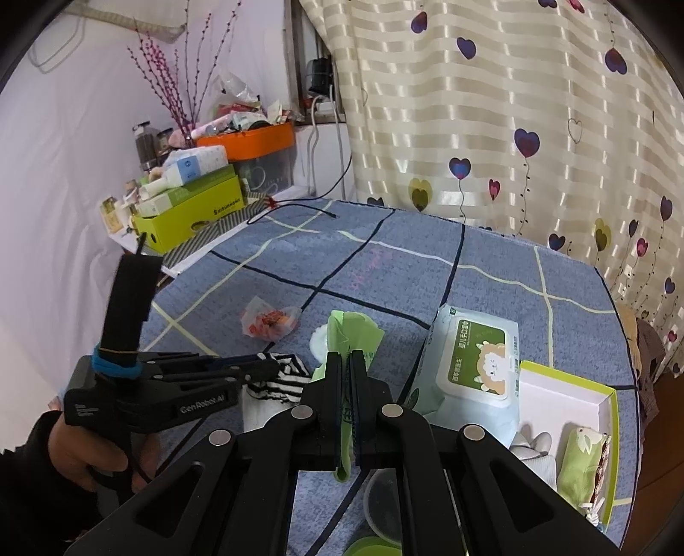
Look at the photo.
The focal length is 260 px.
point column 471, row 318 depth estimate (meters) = 0.234
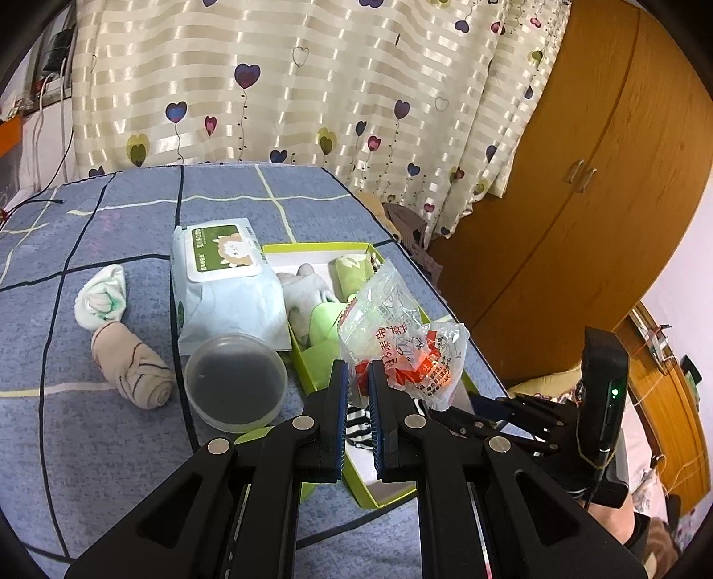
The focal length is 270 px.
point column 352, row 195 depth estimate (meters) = 0.527
